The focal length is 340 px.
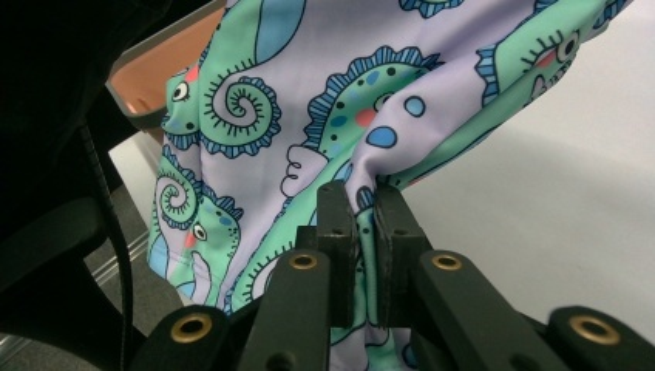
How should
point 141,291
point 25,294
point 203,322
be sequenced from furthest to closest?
point 141,291, point 25,294, point 203,322

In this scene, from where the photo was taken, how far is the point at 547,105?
26.9 cm

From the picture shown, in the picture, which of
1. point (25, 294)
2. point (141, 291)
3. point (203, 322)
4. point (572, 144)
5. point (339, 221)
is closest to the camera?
point (203, 322)

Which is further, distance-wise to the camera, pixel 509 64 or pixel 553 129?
pixel 553 129

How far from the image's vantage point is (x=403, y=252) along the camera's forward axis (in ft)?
0.251

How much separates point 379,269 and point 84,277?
42.6 centimetres

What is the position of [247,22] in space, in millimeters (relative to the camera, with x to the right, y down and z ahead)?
(-31, -63, 130)

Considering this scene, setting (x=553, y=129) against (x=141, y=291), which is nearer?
(x=553, y=129)

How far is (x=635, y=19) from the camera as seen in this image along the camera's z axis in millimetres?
304

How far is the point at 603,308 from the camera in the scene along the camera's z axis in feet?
0.556

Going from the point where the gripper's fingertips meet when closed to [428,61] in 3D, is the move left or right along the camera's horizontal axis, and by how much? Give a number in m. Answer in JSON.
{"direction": "right", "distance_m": 0.025}

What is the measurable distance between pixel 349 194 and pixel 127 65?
1.380 ft

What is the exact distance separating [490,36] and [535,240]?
153 millimetres

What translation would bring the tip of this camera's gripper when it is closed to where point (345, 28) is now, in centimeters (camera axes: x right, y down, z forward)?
(-0.2, -6.5, 1.2)

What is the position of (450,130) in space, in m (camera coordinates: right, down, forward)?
(0.036, -0.016, 0.097)

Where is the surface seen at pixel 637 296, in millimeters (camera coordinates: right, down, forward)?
(157, 56, 169)

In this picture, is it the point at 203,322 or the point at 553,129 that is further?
the point at 553,129

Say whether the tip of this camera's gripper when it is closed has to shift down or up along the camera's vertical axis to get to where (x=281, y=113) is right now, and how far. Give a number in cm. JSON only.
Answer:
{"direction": "up", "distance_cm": 3.7}

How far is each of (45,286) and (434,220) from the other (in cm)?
38.4

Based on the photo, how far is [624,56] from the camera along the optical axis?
10.98 inches

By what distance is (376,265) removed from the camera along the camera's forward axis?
89 millimetres

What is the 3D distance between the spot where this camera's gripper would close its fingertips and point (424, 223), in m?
0.135

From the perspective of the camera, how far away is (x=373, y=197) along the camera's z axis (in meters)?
0.098

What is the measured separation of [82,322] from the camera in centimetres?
39.8

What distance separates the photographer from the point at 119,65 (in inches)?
15.73

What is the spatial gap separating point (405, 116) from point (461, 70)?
20 millimetres

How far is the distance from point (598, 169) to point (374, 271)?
8.30 inches
